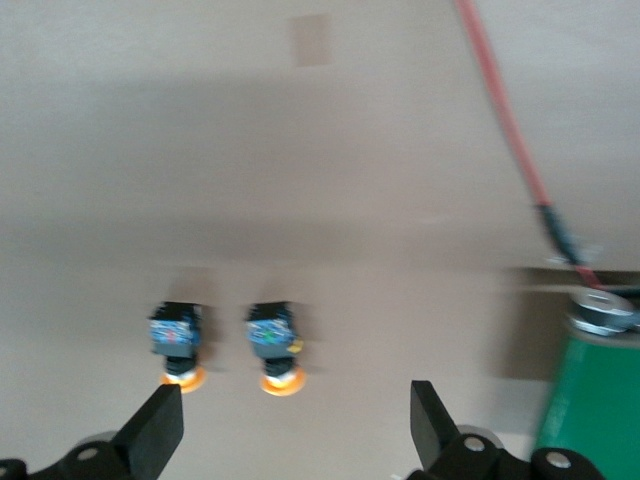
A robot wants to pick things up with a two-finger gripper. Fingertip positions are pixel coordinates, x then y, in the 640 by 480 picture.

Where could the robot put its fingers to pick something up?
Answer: [[241, 330], [314, 330]]

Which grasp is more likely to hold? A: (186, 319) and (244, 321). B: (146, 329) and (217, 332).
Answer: B

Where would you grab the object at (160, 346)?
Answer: [[143, 337], [224, 336]]

